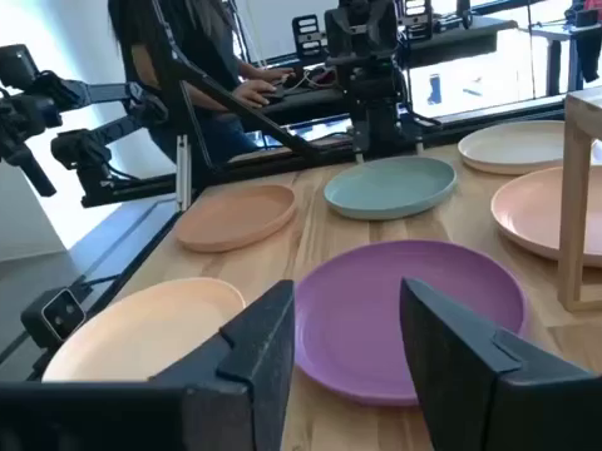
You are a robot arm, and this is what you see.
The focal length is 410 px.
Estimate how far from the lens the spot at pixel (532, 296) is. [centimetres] about 34.2 centimeters
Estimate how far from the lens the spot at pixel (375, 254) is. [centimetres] about 41.8 centimeters
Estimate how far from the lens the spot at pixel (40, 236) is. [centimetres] about 311.8 centimeters
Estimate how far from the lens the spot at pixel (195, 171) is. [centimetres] about 80.5 centimeters
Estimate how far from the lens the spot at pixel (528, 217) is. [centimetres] about 45.2 centimeters
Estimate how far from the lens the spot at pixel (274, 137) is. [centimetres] about 76.3 centimeters
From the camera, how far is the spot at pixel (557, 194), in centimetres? about 47.8 centimeters
